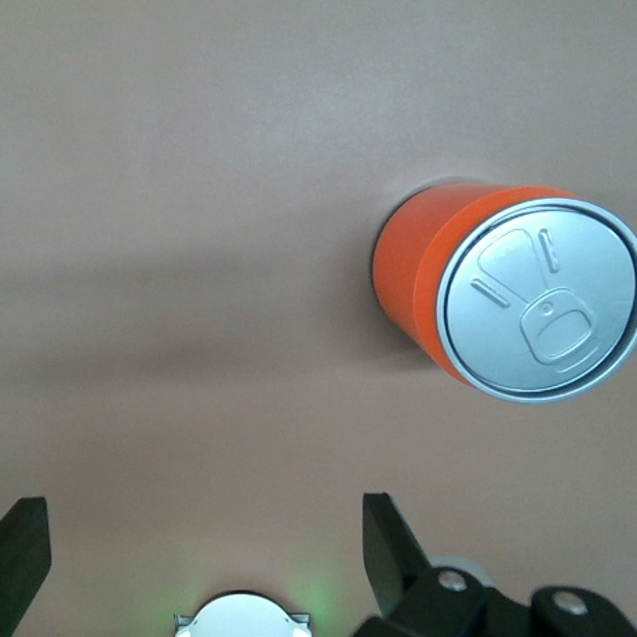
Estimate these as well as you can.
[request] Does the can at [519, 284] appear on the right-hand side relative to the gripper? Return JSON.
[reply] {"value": true}
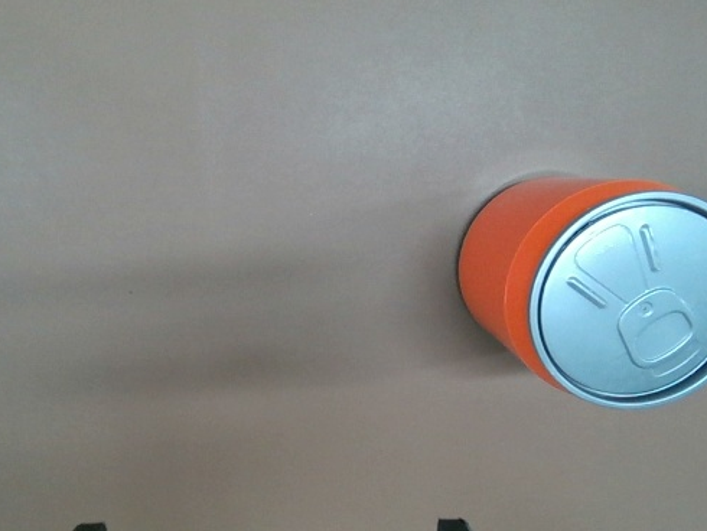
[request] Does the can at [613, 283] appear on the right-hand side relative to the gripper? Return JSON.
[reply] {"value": true}
